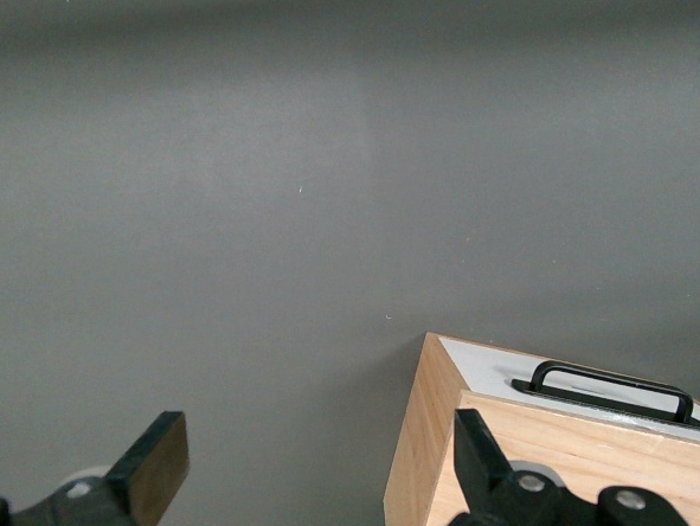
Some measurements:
Locate the box and estimate the distance from the camera (mm). Write "absent" for anything that's not in the picture.

(x=562, y=451), 415 millimetres

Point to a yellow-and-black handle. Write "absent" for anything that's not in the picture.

absent

Tell me the distance from the camera to pixel (x=25, y=151). (Unit: mm) Roughly is fine.

594 millimetres

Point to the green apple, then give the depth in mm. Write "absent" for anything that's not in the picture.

absent

quick q: pixel (x=8, y=94) farther from cam than pixel (x=575, y=480)? Return a boolean.

True

Straight-line distance, pixel (x=21, y=235) to the handle at (x=615, y=379)? (Unit: mm) Roughly is fine. Write "absent" for anything that's not in the picture.

734 millimetres

